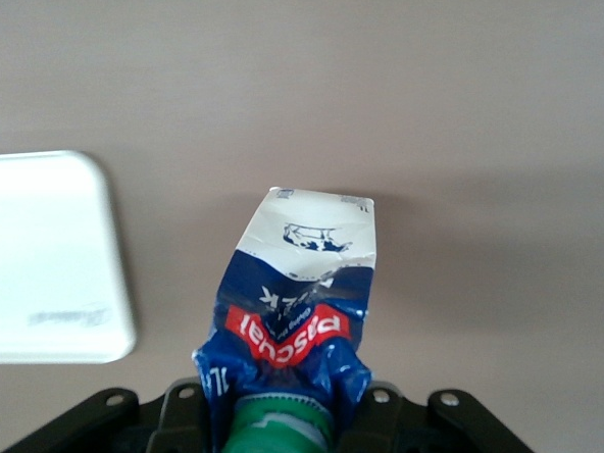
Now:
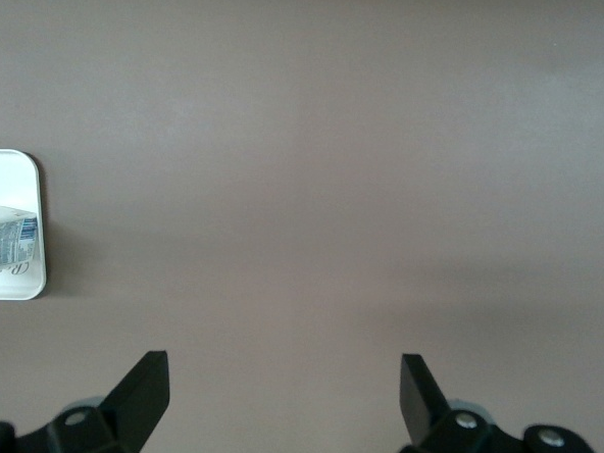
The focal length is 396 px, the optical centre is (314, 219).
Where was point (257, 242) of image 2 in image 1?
[447, 273]
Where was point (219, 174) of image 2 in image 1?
[384, 168]
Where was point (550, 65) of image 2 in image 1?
out of view
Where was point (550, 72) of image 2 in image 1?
out of view
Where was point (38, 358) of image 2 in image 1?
hidden
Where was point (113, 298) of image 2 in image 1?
hidden
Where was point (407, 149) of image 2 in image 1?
out of view
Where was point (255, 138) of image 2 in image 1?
[448, 100]
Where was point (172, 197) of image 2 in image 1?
hidden
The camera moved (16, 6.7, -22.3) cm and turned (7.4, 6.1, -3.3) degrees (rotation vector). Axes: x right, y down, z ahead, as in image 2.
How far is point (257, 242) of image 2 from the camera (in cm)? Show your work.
Match in image 1: (447, 273)
Lens distortion: small
Without the rotation = (447, 273) rotated by (-7.4, -6.1, 3.3) degrees = (400, 330)
Disparity in x = 400 − 257 = 143 px
Pixels from centre = 400 − 314 = 86 px
Depth = (focal length × move right − pixels from centre × move ahead) ÷ disparity = (396 × 16 − 86 × (-22.3)) ÷ 143 = (6336 − (-1917.8)) ÷ 143 = 8253.8 ÷ 143 = 57.7 cm
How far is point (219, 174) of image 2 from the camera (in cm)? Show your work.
Match in image 1: (384, 168)
Lens distortion: small
Without the rotation = (384, 168) rotated by (-7.4, -6.1, 3.3) degrees = (342, 223)
Disparity in x = 342 − 219 = 123 px
Pixels from centre = 342 − 314 = 28 px
Depth = (focal length × move right − pixels from centre × move ahead) ÷ disparity = (396 × 16 − 28 × (-22.3)) ÷ 123 = (6336 − (-624.4)) ÷ 123 = 6960.4 ÷ 123 = 56.6 cm
